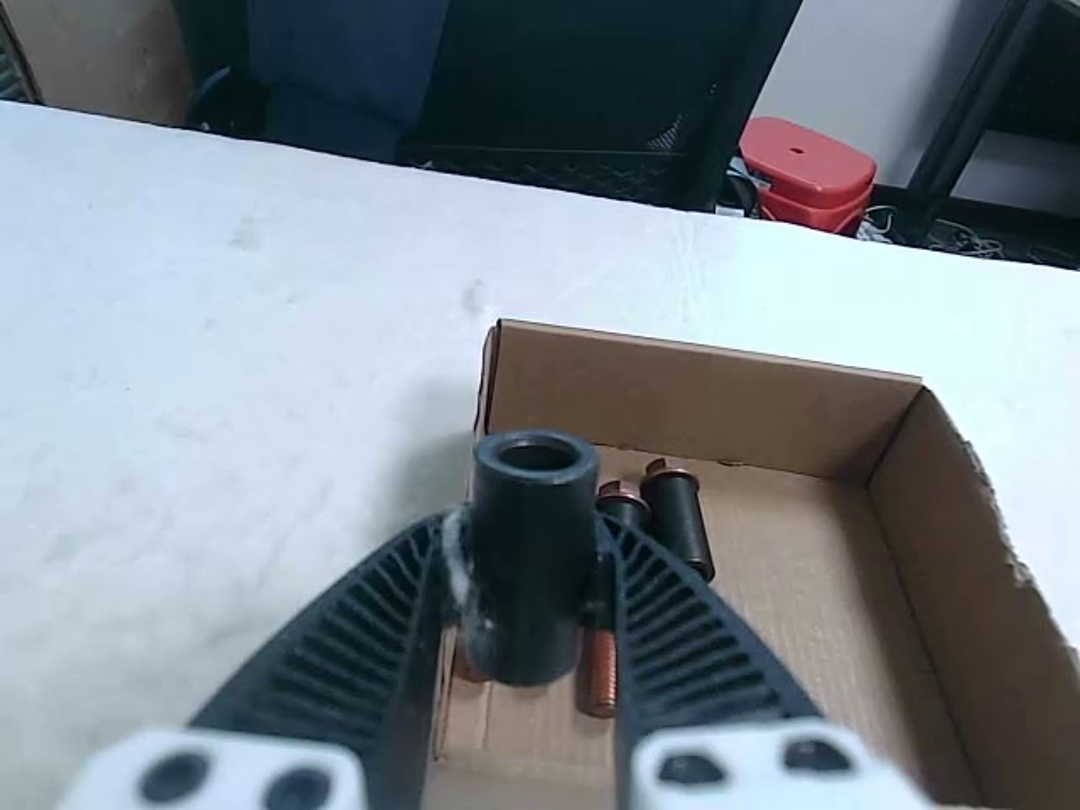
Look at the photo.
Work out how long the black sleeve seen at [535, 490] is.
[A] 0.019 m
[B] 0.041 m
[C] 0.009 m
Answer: [B]
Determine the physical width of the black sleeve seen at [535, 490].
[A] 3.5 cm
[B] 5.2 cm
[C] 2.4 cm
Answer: [C]
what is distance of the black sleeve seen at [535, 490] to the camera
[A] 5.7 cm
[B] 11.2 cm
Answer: [B]
